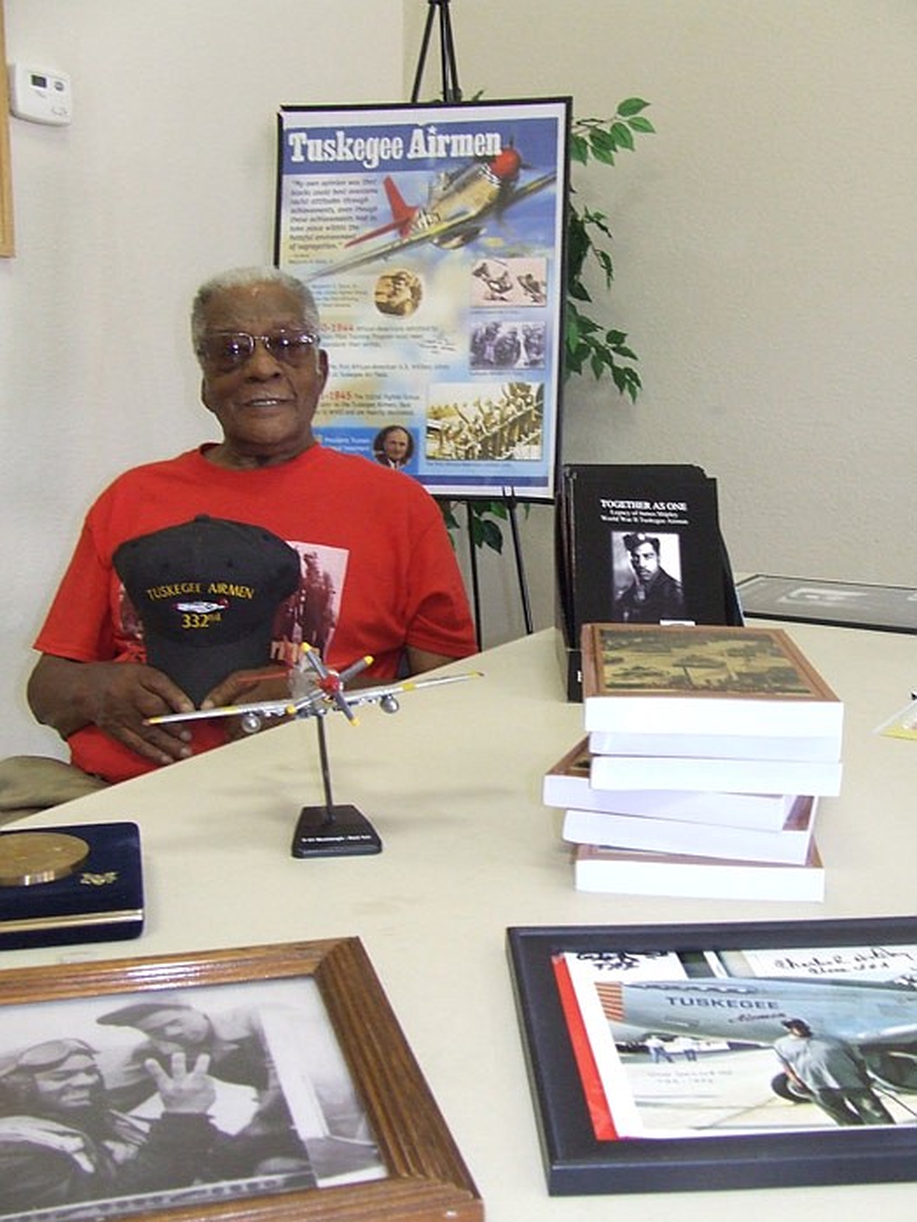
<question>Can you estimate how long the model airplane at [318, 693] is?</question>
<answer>approximately 0.27 metres</answer>
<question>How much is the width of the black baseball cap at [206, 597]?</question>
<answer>approximately 0.17 metres</answer>
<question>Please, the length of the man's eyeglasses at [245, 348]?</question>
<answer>approximately 0.14 metres</answer>
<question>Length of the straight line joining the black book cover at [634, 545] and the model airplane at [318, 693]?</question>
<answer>approximately 0.51 metres</answer>
